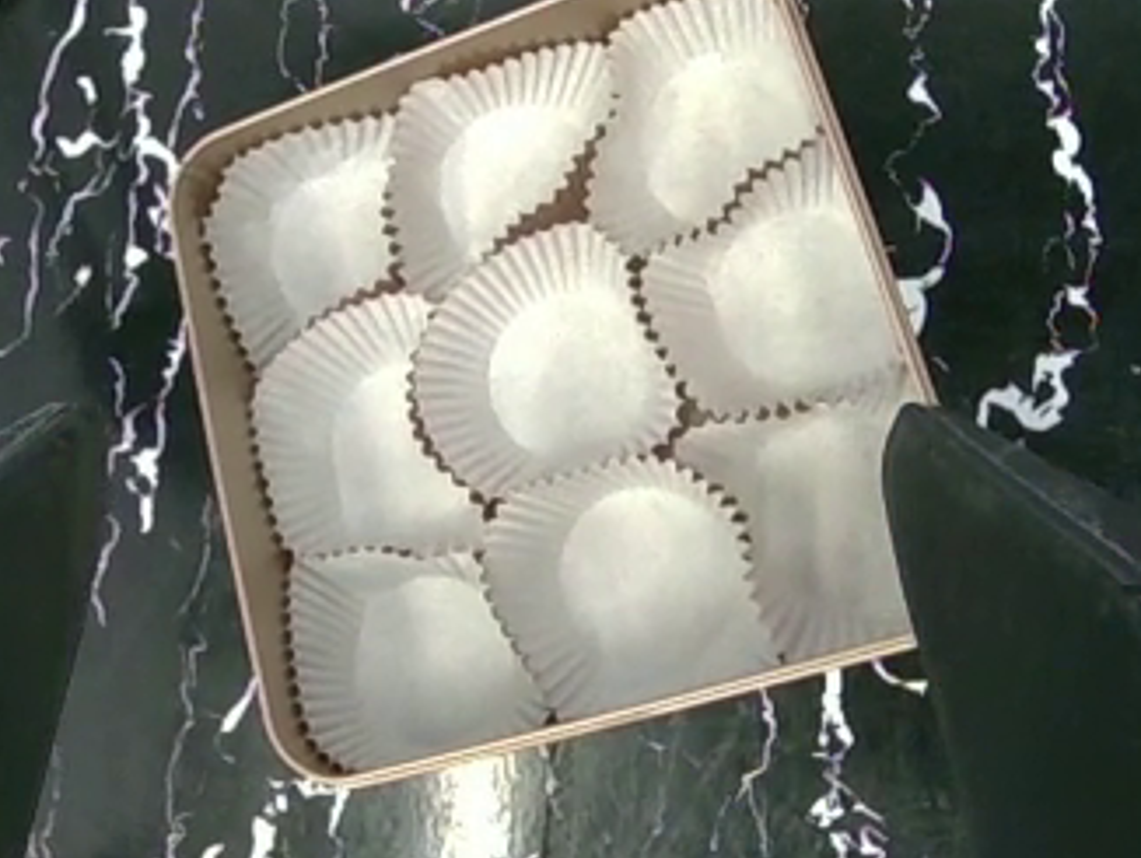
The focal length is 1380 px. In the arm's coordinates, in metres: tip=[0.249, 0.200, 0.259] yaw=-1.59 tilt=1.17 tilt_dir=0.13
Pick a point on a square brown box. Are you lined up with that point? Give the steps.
Square brown box: at (582, 12)
Where the gripper would land if lowered vertically: (800, 556)
Gap right in the image ≈ -0.048 m
Gap up in the image ≈ 0.149 m
Image right, in the arm's axes = (cos(yaw), sin(yaw)) = (cos(-1.59), sin(-1.59)) = (-0.019, -1.000)
Image up, in the arm's axes = (-sin(yaw), cos(yaw)) = (1.000, -0.019)
Move = gap right × image right + gap up × image up = -0.048 × (-0.019, -1.000) + 0.149 × (1.000, -0.019) = (0.150, 0.045) m
Target = tip + move = (0.249, 0.200) + (0.150, 0.045) = (0.399, 0.245) m
Distance to move = √(0.150² + 0.045²) = 0.157 m
Lined up (within 0.02 m)? 0.157 ≥ 0.02, so no
